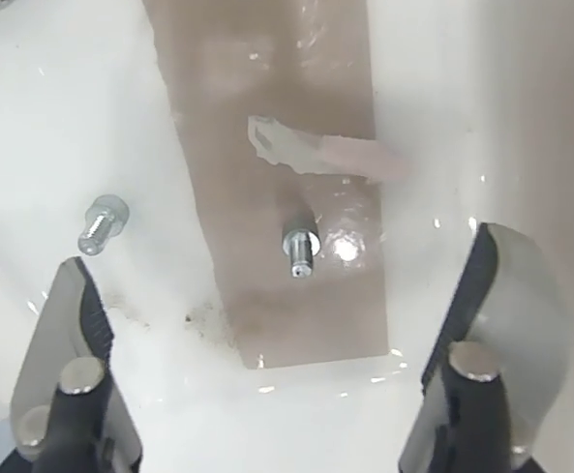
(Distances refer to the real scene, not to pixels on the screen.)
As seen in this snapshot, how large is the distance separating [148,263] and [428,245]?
0.325 feet

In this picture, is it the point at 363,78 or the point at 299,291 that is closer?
the point at 363,78

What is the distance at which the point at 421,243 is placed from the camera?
0.165 m

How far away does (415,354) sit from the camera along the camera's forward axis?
19.6 centimetres

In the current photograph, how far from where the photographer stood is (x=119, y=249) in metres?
0.162

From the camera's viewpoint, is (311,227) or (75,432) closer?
(75,432)

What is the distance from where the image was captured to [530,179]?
5.40 inches

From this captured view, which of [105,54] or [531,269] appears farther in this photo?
[105,54]

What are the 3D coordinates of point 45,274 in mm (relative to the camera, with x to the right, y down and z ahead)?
(-88, 14, 166)

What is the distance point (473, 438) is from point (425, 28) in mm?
101

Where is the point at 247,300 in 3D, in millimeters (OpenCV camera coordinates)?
(-13, 24, 177)

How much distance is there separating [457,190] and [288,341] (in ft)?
0.285

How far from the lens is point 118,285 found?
0.561 feet

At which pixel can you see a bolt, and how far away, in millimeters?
(299, 244), 157 millimeters

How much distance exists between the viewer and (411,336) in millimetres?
190

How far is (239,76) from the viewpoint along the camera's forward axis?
13.0 centimetres

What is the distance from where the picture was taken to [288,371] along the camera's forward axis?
201 mm

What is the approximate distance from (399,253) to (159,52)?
10.3cm
